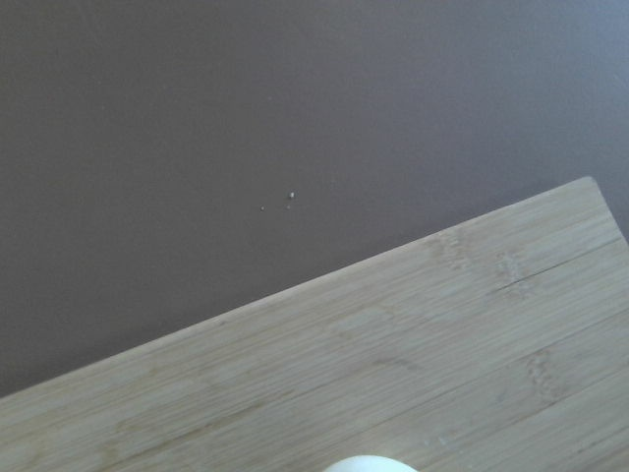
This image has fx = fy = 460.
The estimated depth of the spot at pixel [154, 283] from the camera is 20cm.
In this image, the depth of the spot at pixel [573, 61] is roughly 26cm.
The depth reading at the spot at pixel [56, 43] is 22cm.
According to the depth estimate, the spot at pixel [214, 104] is 22cm from the camera.
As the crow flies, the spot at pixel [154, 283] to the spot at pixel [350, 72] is 14cm.
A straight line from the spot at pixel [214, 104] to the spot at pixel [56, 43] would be 8cm long.
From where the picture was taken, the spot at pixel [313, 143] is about 23cm away.
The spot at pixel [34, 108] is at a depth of 21cm.
